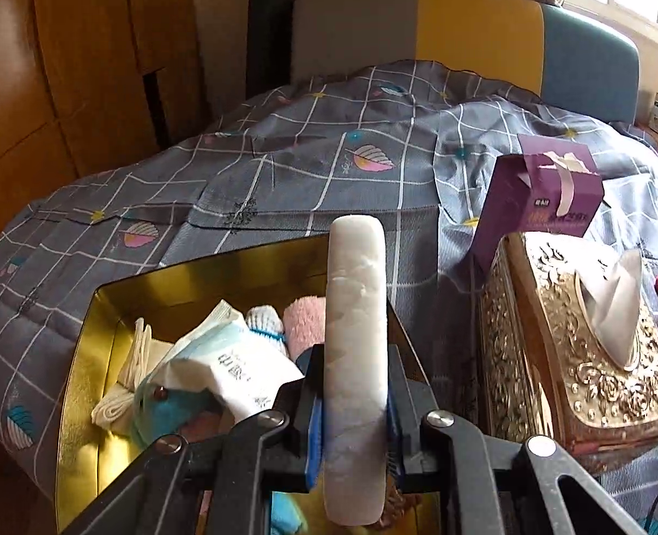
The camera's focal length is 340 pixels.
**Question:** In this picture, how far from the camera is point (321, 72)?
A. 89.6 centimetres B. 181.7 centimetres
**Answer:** A.

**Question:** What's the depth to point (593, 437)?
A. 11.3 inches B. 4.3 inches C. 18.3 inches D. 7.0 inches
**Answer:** B.

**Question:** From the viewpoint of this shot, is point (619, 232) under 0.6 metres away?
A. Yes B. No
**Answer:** A.

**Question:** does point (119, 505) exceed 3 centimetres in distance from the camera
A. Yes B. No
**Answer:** A.

